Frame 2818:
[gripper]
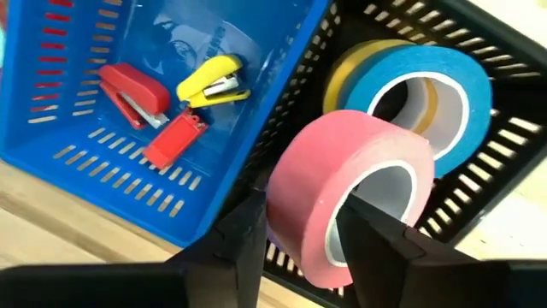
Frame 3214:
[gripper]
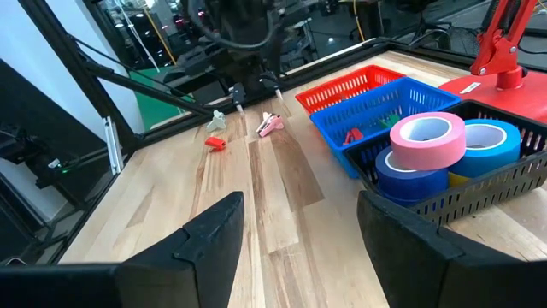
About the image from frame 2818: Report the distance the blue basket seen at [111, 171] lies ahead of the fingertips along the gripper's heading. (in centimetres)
Around 5.1cm forward.

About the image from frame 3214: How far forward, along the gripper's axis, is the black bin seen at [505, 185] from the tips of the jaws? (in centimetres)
10.6cm or so.

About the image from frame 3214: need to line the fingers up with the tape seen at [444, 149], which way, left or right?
My answer: right.

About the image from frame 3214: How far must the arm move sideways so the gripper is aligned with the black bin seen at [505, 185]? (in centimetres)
Around 17.5cm right.

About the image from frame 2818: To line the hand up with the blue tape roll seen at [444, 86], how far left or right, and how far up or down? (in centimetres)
5.7cm right and 4.2cm up in the end effector's frame.

